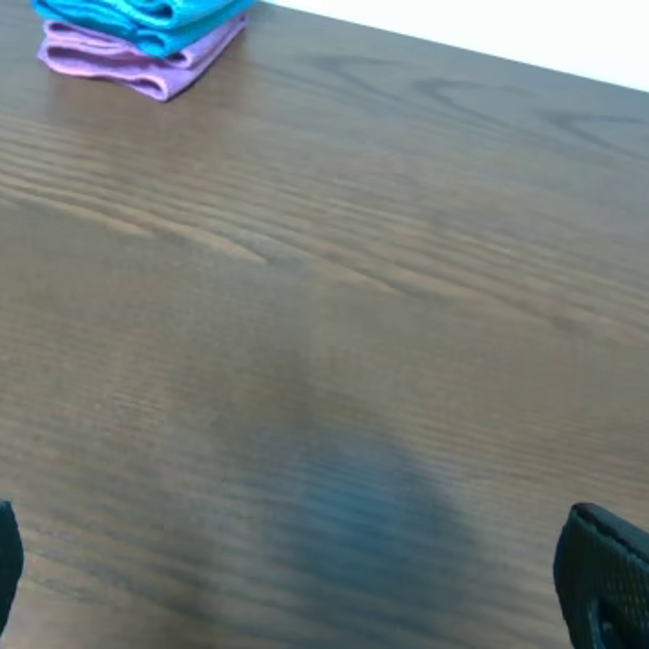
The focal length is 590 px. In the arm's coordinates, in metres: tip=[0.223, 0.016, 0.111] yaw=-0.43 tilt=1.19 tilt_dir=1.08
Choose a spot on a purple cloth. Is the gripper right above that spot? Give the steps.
Purple cloth: at (82, 53)
Going straight down, the gripper lands: below the image
Gap right in the image ≈ -0.127 m
Gap up in the image ≈ 0.374 m
Image right, in the arm's axes = (cos(yaw), sin(yaw)) = (cos(-0.43), sin(-0.43)) = (0.909, -0.417)
Image up, in the arm's axes = (-sin(yaw), cos(yaw)) = (0.417, 0.909)
Move = gap right × image right + gap up × image up = -0.127 × (0.909, -0.417) + 0.374 × (0.417, 0.909) = (0.041, 0.393) m
Goal = tip + move = (0.223, 0.016) + (0.041, 0.393) = (0.264, 0.409) m
Length of the move = √(0.041² + 0.393²) = 0.395 m
Lined up (within 0.02 m)? 0.395 ≥ 0.02, so no
